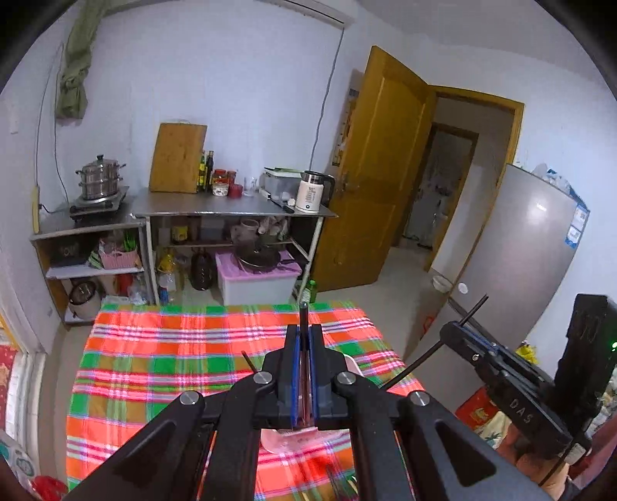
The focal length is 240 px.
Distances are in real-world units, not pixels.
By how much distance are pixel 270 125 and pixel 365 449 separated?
5.607 ft

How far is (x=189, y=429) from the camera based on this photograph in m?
0.05

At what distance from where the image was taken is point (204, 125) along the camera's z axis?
3.908 feet

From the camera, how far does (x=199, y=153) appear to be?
122.1 centimetres

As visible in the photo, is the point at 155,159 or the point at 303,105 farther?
the point at 303,105

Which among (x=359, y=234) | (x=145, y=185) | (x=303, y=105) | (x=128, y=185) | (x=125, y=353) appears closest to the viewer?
(x=125, y=353)

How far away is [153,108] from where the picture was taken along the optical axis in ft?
3.15

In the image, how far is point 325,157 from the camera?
5.624ft

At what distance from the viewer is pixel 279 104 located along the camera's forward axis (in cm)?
132.4

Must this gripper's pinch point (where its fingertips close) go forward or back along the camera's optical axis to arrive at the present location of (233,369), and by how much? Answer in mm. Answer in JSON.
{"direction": "forward", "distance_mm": 293}

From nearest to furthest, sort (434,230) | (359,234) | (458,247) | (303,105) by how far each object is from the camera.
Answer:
1. (303,105)
2. (359,234)
3. (458,247)
4. (434,230)

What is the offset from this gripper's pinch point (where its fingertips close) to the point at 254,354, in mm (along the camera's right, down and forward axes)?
(-111, 149, 352)

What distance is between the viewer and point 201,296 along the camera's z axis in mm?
1606

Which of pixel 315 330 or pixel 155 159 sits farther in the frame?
pixel 155 159

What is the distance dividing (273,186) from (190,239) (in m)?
0.65

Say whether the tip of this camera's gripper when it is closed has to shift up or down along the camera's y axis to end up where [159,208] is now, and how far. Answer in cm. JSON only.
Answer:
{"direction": "up", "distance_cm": 34.0}

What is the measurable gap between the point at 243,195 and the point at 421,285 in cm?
216.9

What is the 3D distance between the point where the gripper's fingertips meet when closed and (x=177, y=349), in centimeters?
42.8

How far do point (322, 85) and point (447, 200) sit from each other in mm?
3152

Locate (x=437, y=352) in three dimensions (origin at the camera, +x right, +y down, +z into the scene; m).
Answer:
(0.749, 0.470, 1.144)

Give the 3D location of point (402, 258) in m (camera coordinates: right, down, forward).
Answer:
(1.358, -0.161, 3.136)

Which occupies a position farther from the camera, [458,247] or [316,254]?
[458,247]

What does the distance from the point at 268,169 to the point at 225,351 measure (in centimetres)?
123.8

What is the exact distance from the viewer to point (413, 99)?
1325 millimetres

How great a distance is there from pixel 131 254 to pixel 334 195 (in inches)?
50.38

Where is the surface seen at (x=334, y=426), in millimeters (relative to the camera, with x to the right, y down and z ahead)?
(10, 54, 68)

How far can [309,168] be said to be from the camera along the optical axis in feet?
5.63
